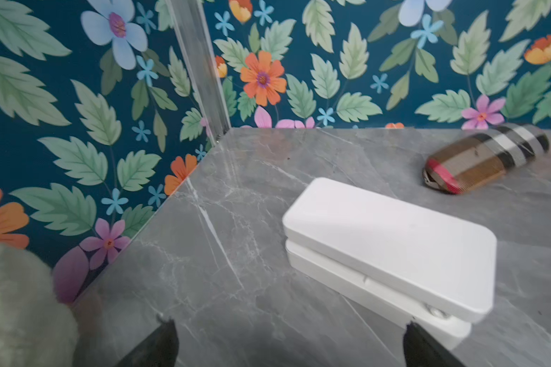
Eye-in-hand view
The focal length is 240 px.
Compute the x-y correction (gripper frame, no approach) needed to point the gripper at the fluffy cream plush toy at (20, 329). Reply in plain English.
Aligning the claw with the fluffy cream plush toy at (20, 329) in the gripper's own frame takes 14.1 centimeters to the left and 2.3 centimeters down.
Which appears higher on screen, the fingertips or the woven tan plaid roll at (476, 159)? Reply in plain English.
The woven tan plaid roll at (476, 159) is higher in the photo.
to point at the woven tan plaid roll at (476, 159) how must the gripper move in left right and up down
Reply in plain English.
Approximately 20.3 centimeters to the right and 0.7 centimeters up.
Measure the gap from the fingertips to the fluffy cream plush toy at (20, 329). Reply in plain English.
14.4 centimeters in a straight line.
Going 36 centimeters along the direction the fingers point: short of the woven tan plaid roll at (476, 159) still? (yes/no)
No
